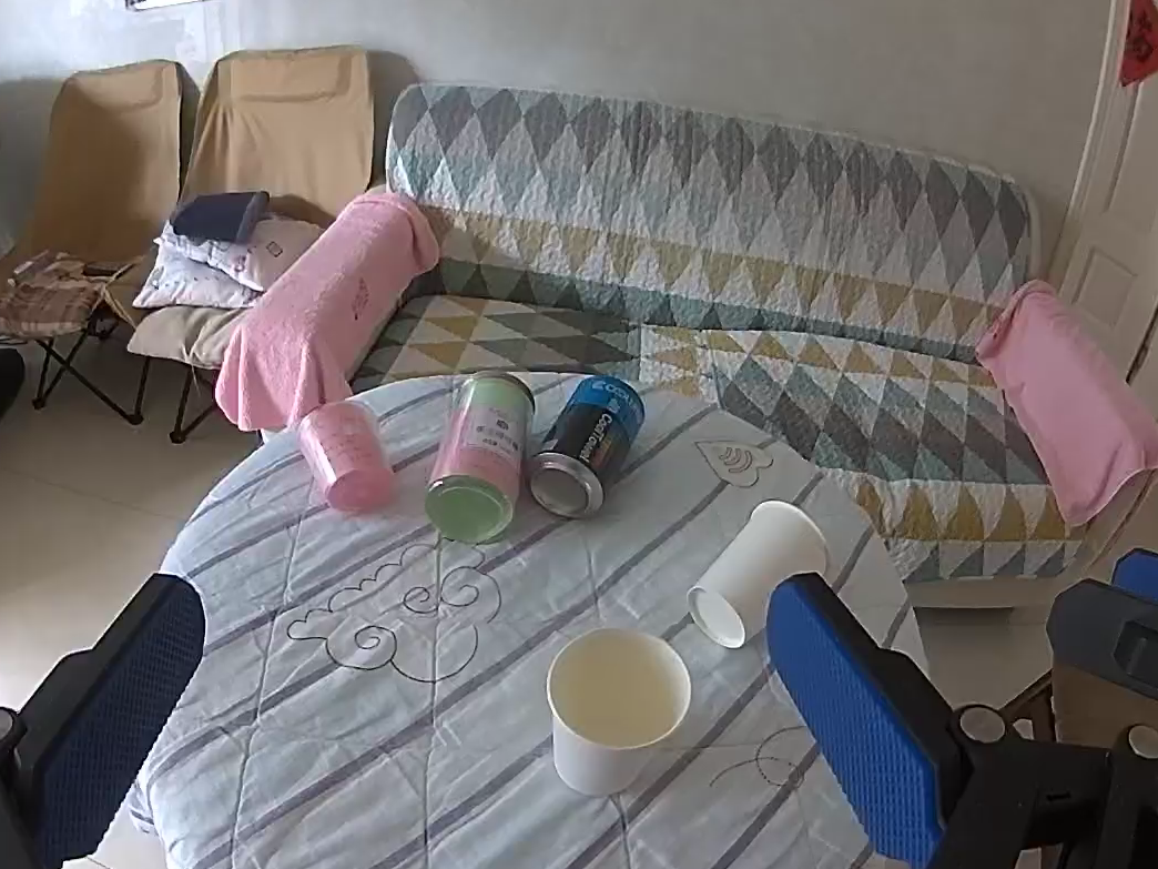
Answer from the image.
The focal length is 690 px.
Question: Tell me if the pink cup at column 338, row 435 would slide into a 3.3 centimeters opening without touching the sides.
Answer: no

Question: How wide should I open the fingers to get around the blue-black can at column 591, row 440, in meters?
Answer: It's about 0.061 meters across.

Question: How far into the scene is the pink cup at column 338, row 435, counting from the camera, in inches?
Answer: Close to 20.3 inches.

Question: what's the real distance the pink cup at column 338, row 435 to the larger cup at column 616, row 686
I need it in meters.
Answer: Just about 0.289 meters.

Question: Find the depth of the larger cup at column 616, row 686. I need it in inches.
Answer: Its depth is about 12.4 inches.

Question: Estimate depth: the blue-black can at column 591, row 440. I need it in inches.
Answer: About 20.3 inches from the camera.

